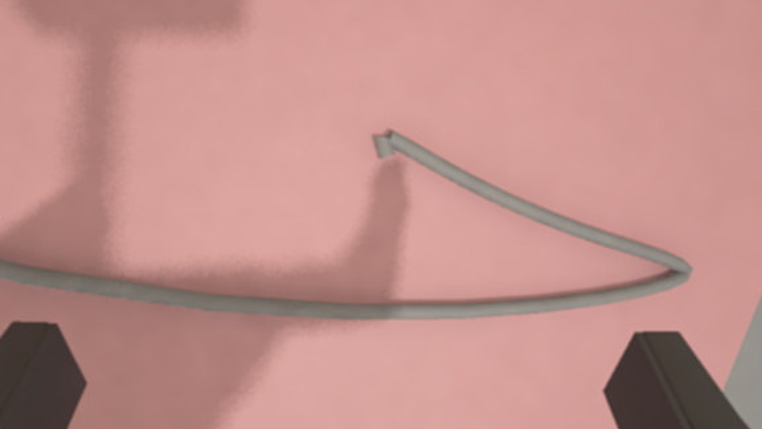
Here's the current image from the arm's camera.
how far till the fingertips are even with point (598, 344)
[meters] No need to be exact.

Around 0.10 meters forward.

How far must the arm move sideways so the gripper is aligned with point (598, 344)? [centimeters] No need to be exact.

Something like 11 centimeters to the right.

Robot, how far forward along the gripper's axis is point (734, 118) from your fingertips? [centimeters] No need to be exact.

Around 18 centimeters to go.

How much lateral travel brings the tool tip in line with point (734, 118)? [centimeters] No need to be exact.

Roughly 19 centimeters to the right for point (734, 118).

